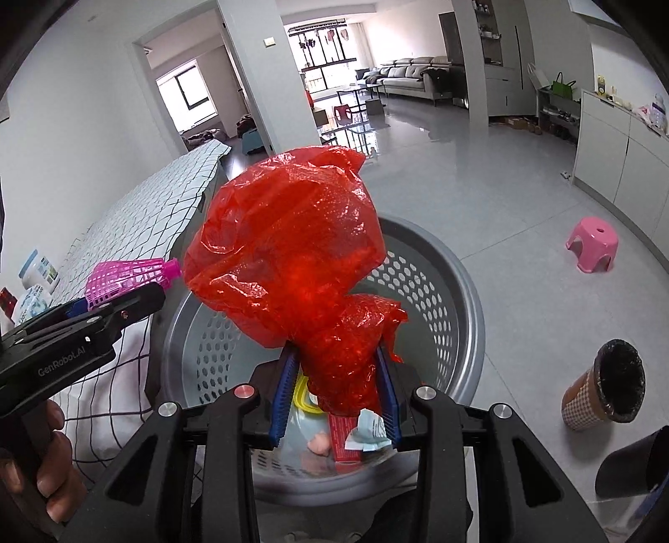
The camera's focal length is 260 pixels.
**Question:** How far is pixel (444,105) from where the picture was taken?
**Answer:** About 123.8 inches

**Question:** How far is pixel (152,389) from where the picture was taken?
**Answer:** About 6.0 inches

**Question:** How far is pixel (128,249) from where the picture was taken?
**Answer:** About 13.0 inches

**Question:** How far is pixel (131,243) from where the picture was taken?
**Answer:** About 13.5 inches

